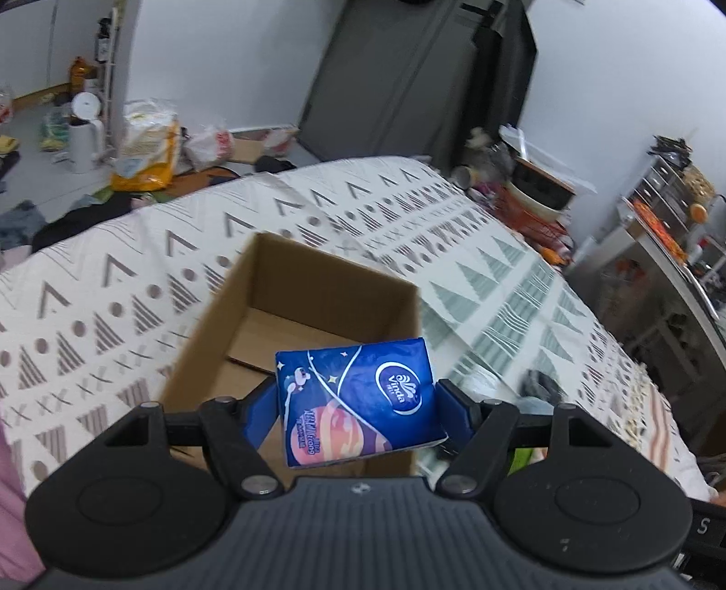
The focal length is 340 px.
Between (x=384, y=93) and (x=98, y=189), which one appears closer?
(x=98, y=189)

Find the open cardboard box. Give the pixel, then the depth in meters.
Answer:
(290,291), 0.322 meters

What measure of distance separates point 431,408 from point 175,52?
4.401 ft

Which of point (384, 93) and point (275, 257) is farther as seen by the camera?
point (384, 93)

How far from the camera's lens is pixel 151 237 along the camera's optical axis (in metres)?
0.337

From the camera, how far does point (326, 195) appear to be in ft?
1.719

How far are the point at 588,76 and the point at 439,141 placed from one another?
616mm

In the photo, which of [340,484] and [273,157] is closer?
[340,484]

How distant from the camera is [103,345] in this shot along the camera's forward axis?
248 millimetres

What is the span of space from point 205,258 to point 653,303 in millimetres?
1152

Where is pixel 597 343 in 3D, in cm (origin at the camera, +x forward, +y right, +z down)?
(53.9, 45.1, 9.0)

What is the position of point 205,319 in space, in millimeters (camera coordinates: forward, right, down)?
(210, -105, 16)

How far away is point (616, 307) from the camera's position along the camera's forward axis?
2.705 feet

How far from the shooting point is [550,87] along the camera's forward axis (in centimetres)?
84.8

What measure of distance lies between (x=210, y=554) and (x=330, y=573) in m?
0.019

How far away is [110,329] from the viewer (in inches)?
10.21

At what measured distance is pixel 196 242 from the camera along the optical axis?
1.190 ft

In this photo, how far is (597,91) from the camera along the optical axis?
2.450 feet

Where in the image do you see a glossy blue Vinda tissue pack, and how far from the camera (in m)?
[361, 401], 0.132 m
